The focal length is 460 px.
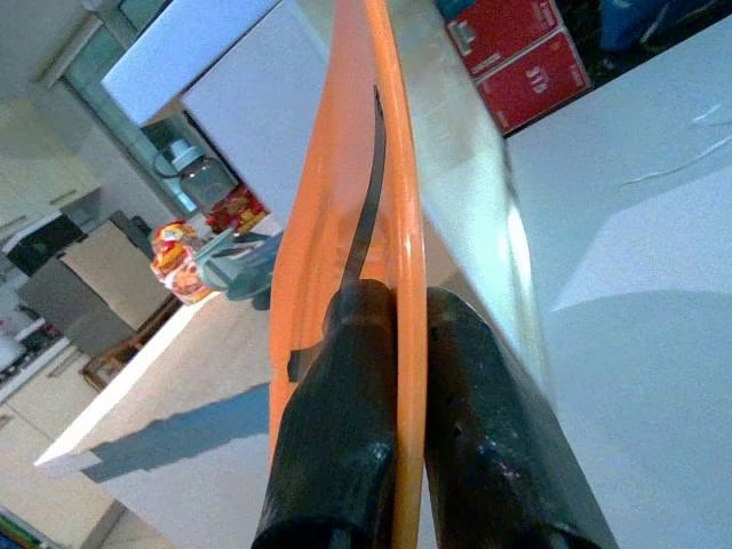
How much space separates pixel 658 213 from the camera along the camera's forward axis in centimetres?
33.2

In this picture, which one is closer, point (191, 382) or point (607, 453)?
point (607, 453)

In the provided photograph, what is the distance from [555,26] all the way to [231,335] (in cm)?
59.8

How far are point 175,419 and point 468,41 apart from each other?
61.3 centimetres

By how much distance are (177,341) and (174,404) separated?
23.4cm

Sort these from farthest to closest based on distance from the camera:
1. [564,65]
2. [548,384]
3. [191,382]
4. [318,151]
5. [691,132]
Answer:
[564,65] → [191,382] → [691,132] → [548,384] → [318,151]

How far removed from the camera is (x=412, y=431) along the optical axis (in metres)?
0.06

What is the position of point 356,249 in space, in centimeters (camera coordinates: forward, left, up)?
(14.1, 0.3, 0.6)

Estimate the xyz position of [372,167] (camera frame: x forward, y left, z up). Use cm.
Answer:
(12.6, -0.2, 2.7)

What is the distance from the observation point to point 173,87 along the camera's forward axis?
11.59 inches

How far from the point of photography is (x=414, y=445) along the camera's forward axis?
6.1cm

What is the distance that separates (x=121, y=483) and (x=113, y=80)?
502 mm

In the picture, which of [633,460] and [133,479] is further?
[133,479]

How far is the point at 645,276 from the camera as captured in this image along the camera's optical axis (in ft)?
0.95

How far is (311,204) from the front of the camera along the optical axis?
195 mm

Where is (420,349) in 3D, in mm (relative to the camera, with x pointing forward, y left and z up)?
(66, -8, -11)

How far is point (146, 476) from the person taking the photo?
552 millimetres

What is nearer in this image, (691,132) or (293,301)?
(293,301)

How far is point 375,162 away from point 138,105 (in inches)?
9.85

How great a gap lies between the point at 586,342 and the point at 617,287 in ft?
0.16

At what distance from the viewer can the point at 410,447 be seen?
6.1 cm

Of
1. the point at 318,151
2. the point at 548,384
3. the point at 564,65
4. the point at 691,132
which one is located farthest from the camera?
the point at 564,65

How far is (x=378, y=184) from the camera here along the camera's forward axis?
0.12 meters
